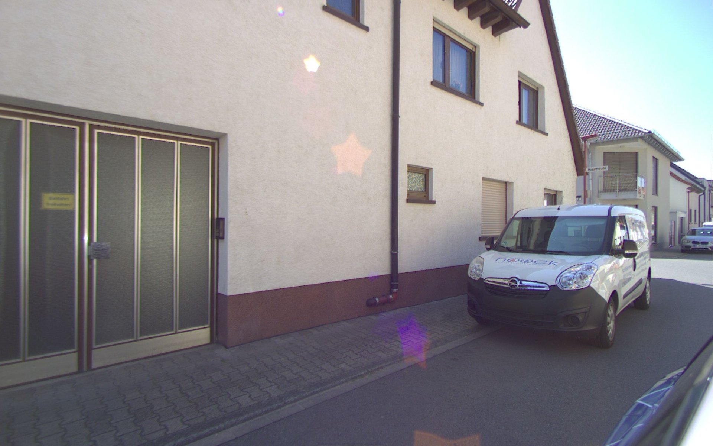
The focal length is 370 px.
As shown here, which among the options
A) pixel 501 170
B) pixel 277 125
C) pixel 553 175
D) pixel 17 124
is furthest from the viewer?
pixel 553 175

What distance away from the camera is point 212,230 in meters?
4.43

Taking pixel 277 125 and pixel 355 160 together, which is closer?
pixel 277 125

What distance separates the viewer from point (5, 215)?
3265mm

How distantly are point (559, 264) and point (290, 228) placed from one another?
3.41 m

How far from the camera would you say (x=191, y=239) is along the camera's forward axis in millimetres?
4343

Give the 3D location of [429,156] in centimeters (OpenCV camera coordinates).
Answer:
(148, -114, 700)

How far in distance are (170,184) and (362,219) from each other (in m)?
2.79

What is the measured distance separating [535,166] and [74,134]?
33.5 ft

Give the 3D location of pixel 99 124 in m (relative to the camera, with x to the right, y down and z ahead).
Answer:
(-2.56, -0.92, 3.75)

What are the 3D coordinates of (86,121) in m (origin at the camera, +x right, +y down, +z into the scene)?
(-2.65, -0.93, 3.68)

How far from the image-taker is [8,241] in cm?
331

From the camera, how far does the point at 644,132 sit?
726 inches

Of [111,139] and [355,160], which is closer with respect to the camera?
[111,139]

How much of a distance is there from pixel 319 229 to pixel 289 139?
1283 millimetres

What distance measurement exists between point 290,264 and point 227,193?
4.04 ft

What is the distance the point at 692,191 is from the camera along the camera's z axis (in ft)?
102

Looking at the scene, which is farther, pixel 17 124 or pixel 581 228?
pixel 581 228

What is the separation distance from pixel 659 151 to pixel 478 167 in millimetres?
21301

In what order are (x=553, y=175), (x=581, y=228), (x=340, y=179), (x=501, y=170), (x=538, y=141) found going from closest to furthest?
(x=340, y=179) → (x=581, y=228) → (x=501, y=170) → (x=538, y=141) → (x=553, y=175)

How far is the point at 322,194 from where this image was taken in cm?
531

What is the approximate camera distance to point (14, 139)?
3.32 m

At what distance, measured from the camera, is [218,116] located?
4.33m
